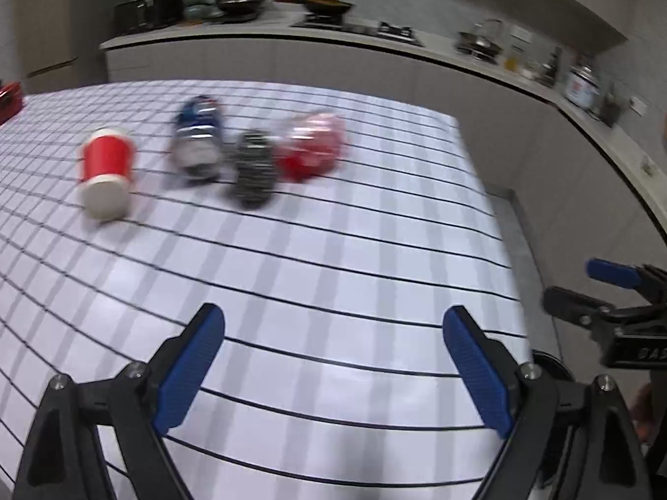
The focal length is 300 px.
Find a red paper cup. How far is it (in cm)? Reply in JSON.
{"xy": [107, 154], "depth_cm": 22.7}
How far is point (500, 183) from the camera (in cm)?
175.9
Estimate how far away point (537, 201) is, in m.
1.469
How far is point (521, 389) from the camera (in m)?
0.062
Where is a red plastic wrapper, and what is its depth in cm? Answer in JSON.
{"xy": [310, 145], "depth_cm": 29.4}
